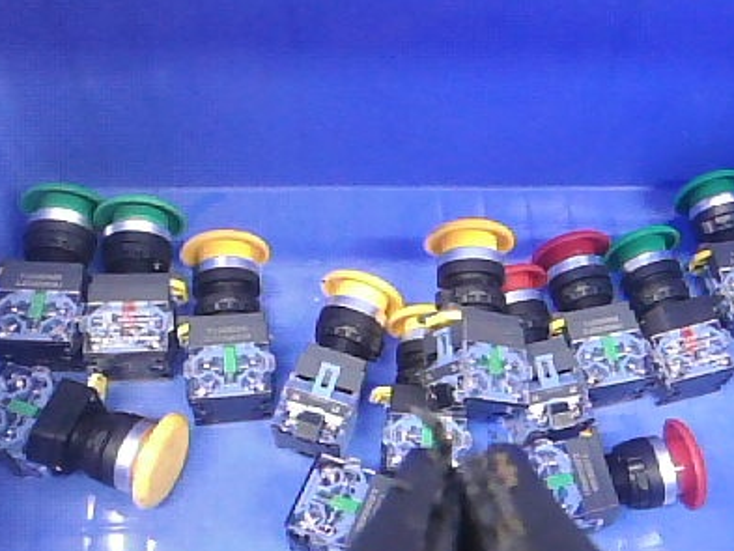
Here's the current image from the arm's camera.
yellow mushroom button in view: yep
